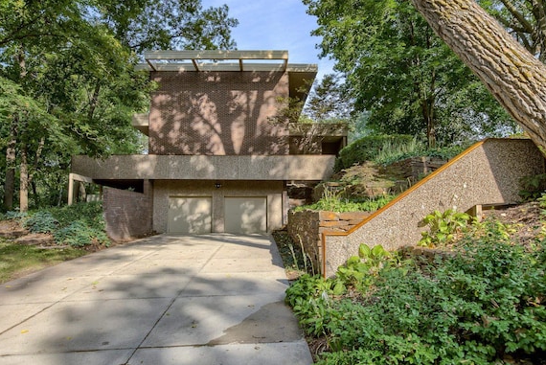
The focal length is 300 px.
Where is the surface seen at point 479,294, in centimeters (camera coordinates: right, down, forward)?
(146, 79, 213)

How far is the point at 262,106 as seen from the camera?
559 inches

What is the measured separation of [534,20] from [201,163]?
1410 centimetres

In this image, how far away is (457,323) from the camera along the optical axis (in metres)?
2.12

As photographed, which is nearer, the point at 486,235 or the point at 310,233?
the point at 486,235

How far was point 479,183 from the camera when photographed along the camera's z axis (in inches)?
178

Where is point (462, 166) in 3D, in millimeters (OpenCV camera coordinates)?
(2868, -248, 4560)

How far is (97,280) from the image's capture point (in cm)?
501

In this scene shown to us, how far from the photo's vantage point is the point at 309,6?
451 inches

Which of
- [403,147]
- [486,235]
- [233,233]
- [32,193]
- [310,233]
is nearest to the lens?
[486,235]

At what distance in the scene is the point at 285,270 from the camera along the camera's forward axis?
5595mm

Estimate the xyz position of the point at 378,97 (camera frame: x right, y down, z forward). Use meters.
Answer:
(4.83, -3.91, 13.63)

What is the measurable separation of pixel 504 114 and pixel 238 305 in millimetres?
15381

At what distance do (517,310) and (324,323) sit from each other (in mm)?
1526

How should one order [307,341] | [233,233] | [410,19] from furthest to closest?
[233,233] > [410,19] > [307,341]

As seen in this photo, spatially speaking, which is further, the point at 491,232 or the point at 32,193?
the point at 32,193

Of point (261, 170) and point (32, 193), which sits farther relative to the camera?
point (32, 193)

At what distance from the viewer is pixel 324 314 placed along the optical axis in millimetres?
2946

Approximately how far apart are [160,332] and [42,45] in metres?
11.5

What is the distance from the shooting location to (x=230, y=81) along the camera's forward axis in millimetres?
14243

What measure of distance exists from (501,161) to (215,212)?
11.3 m

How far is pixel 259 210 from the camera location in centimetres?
1406

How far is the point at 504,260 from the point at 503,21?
12673 mm
